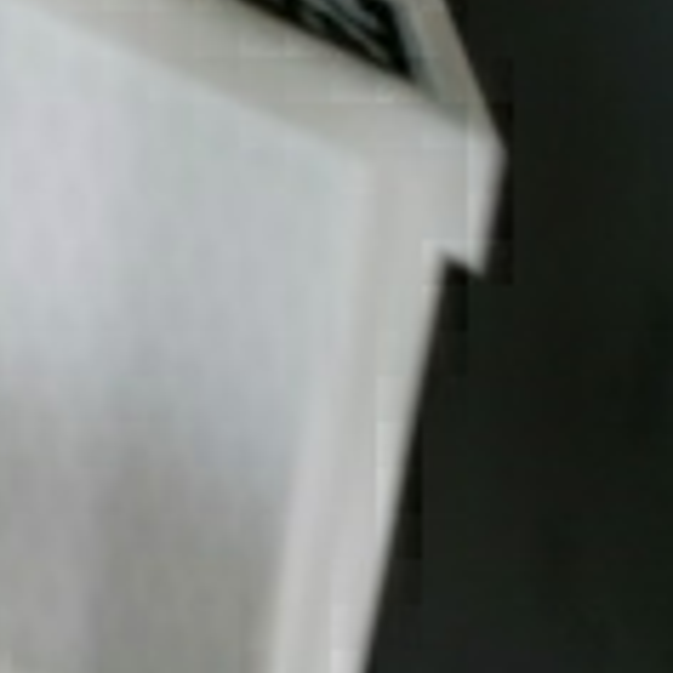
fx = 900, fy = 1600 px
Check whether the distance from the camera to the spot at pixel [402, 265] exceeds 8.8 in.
No
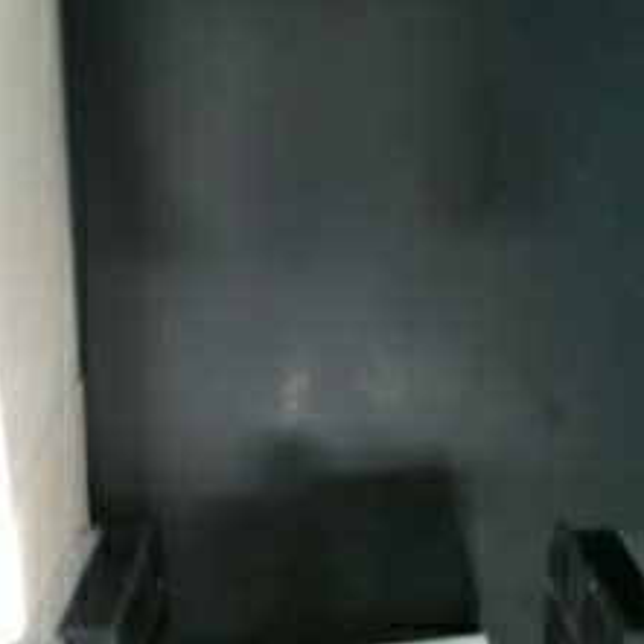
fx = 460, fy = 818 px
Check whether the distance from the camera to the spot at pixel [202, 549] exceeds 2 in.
Yes
